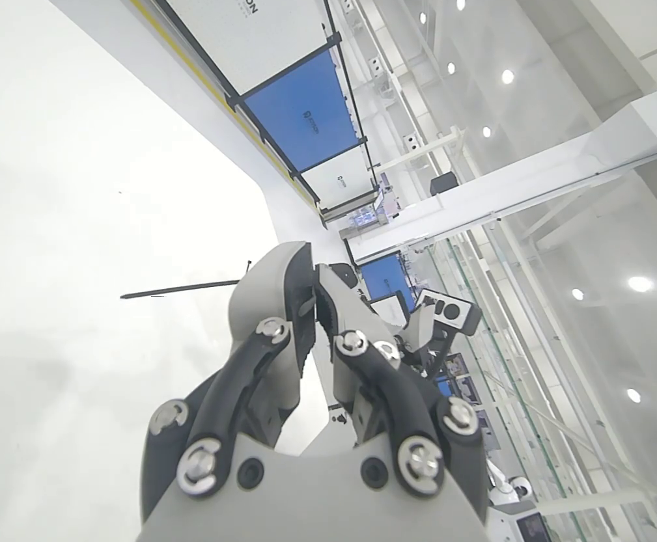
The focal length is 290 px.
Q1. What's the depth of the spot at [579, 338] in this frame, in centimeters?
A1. 397.4 centimeters

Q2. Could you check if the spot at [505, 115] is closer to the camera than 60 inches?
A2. No

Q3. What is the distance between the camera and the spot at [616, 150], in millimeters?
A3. 2392 millimeters

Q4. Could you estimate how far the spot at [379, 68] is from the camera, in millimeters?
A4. 4087 millimeters

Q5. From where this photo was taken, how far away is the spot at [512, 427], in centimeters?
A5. 470.0 centimeters

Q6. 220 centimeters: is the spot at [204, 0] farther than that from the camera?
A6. No

